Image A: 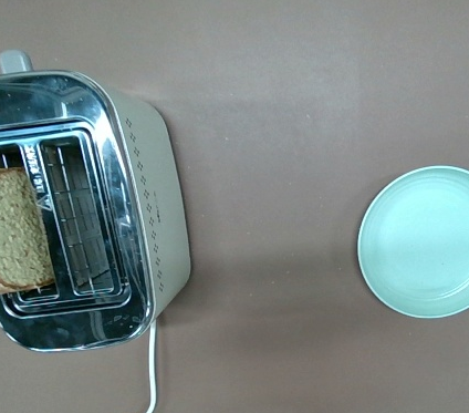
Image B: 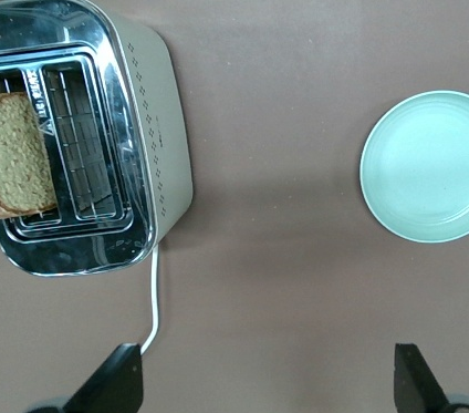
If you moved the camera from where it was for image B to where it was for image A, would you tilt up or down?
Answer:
Up
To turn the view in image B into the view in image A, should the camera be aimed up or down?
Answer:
Up
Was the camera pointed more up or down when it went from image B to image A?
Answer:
Up
